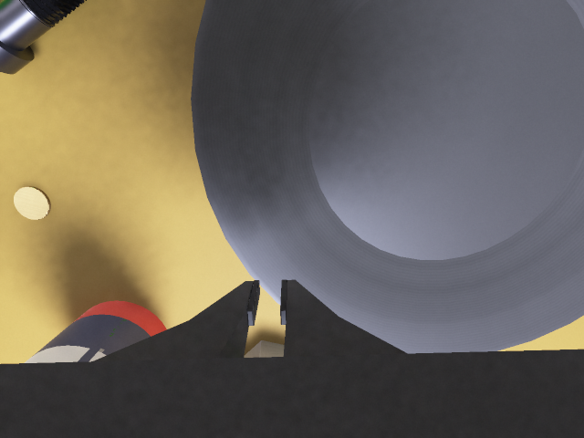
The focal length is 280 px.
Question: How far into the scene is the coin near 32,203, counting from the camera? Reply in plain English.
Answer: Approximately 16.1 centimeters.

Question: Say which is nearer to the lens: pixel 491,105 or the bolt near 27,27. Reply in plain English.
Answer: Should be the bolt near 27,27.

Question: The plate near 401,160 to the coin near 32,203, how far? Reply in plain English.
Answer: I get 21.1 centimeters.

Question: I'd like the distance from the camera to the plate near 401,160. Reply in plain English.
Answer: That's 15.6 centimeters.

